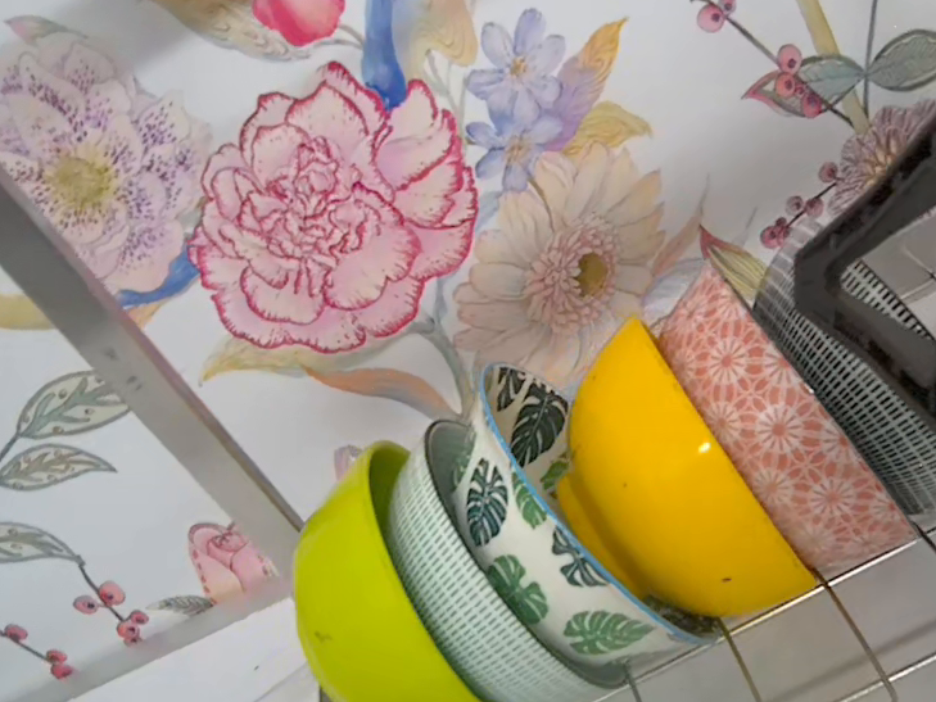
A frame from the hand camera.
From the camera's own point of view, is the coral-patterned bowl at column 837, row 515 toward its left or right? Right.
For a person standing where the camera is and facing the same way, which hand, right or left, is farther from the coral-patterned bowl at column 837, row 515? Left.
